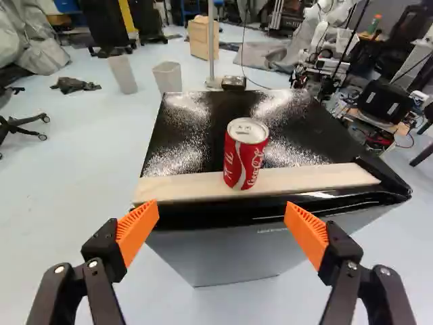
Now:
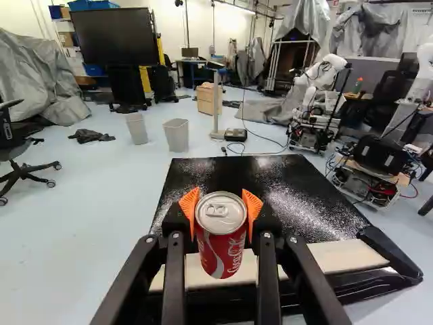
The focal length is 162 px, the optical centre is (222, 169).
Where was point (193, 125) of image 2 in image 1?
[185, 72]
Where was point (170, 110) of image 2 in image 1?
[159, 53]
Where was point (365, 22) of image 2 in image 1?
out of view
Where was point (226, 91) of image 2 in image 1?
[224, 29]
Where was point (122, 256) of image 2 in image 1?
[127, 201]
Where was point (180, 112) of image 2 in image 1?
[170, 56]
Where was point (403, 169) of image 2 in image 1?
[405, 118]
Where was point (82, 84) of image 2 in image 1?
[55, 25]
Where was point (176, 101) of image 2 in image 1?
[165, 42]
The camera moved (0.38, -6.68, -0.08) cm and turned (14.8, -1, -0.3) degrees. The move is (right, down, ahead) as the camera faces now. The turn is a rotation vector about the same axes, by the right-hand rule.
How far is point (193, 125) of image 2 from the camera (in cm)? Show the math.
Match in image 1: (185, 72)
Lens distortion: small
Without the rotation = (185, 72) rotated by (-14.8, 1, 0.3) degrees = (192, 122)
Disparity in y = 122 - 125 = -3 px, too small to triangulate
Depth ≈ 317.8 cm
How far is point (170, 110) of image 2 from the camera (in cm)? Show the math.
Match in image 1: (159, 53)
Lens distortion: small
Without the rotation = (159, 53) rotated by (-14.8, 1, 0.3) degrees = (171, 108)
Disparity in y = 108 - 110 = -2 px, too small to triangulate
Depth ≈ 411.1 cm
